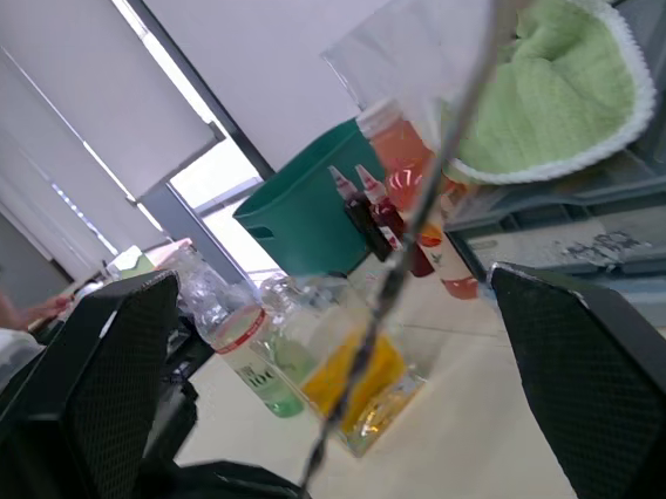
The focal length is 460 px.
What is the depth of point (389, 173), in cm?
41.6
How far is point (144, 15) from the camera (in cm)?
129.0
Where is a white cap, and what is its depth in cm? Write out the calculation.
Pixel: (386, 111)
Edge pixels: (360, 128), (399, 104)
Size in pixels = √((399 - 360)² + (128 - 104)²) = 46 px
Physical size ≈ 3.8 cm
Distance from the camera = focal length · physical size / size in pixels = 460 · 3.8 / 46 = 38.0 cm
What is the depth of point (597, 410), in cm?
6.9
